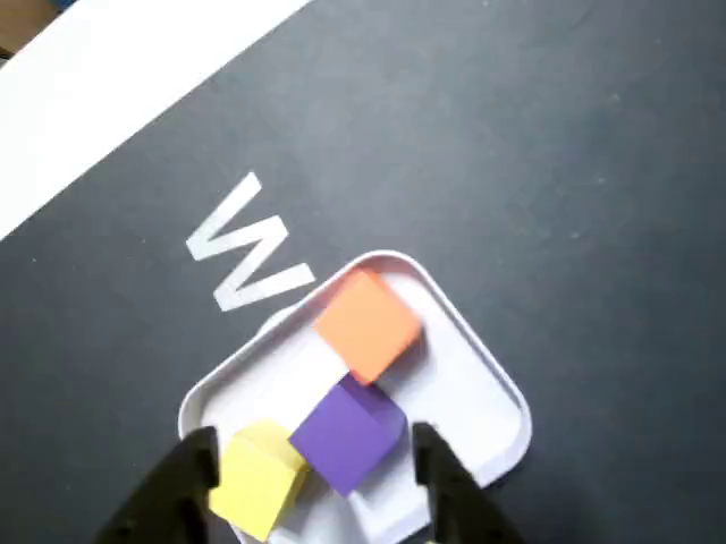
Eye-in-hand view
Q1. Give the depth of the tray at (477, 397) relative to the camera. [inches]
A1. Approximately 5.5 in.

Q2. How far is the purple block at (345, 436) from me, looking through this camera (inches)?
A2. Approximately 4.7 in.

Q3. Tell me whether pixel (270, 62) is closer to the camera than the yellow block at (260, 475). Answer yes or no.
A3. No.

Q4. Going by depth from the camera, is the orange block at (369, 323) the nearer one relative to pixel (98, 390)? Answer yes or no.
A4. Yes.

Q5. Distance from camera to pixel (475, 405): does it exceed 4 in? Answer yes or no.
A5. Yes.

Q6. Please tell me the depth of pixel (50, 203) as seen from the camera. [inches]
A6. Approximately 6.7 in.

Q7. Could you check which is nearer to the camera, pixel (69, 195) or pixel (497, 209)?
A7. Pixel (497, 209).

